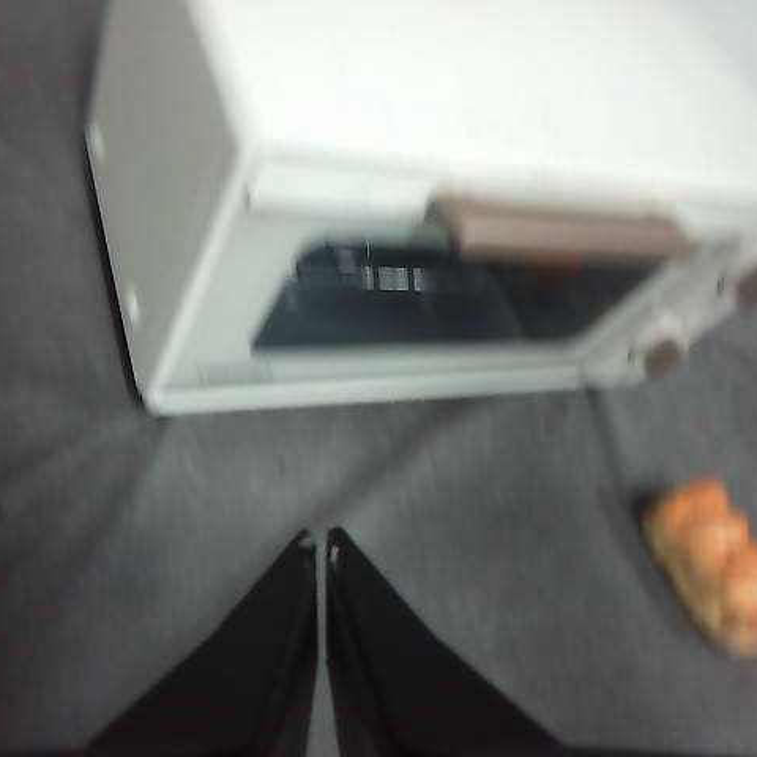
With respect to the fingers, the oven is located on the right.
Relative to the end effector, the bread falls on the right.
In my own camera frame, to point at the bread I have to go down.
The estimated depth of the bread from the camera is 432 mm.
